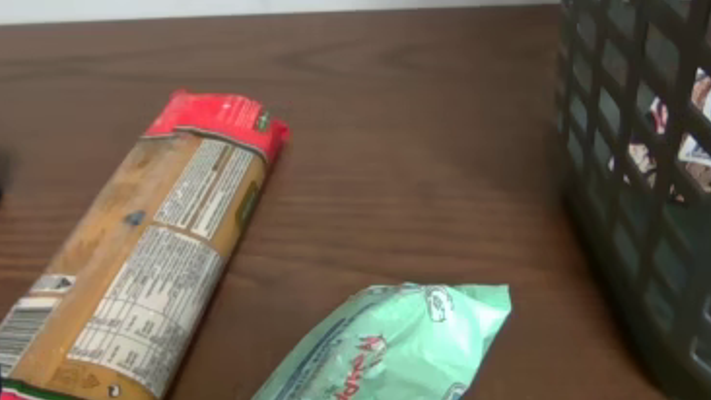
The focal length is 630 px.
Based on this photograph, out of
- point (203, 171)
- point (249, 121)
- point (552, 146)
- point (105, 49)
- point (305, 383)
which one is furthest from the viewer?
point (105, 49)

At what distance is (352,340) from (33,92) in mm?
382

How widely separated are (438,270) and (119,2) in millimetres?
429

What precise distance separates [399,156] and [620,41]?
0.18 meters

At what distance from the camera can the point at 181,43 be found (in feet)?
1.81

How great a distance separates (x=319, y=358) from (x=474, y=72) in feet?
1.08

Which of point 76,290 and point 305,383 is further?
point 76,290

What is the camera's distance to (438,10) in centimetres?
59.5

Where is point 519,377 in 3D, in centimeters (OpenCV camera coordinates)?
(7.1, 7.7, 29.2)

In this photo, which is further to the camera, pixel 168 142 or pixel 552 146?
pixel 552 146

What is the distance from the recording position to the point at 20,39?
0.56m

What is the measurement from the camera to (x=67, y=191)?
388mm

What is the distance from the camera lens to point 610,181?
300 mm

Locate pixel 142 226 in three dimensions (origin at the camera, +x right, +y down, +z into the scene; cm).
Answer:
(-10.9, 1.3, 31.7)

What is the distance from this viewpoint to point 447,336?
0.843ft

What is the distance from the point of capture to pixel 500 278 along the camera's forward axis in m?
0.34

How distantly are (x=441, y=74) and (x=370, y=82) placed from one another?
0.191ft

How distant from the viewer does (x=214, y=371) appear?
29.0cm

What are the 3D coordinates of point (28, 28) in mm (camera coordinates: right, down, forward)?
(-323, -169, 582)

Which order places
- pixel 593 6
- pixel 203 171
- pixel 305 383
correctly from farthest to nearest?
pixel 203 171
pixel 593 6
pixel 305 383

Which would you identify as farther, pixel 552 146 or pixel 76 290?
pixel 552 146

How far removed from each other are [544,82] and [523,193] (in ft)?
0.46

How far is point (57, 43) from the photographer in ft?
1.82
